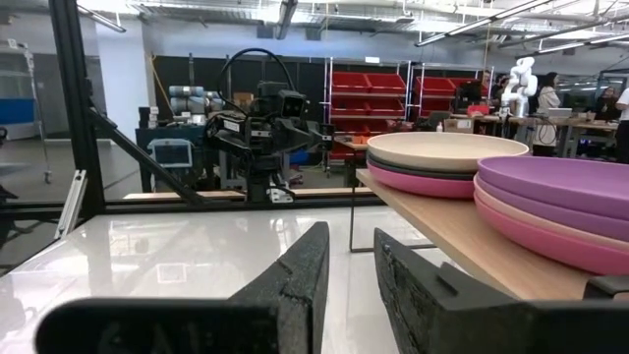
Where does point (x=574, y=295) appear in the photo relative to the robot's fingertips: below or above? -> Below
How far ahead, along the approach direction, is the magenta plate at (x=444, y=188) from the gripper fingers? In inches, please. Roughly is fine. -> 9 inches
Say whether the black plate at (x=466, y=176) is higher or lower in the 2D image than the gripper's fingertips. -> Higher
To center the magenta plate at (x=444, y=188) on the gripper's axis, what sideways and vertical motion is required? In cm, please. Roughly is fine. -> Right 13 centimetres, down 8 centimetres
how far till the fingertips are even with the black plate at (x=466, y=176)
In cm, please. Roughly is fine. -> 22 centimetres
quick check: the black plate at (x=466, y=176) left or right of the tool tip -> Right
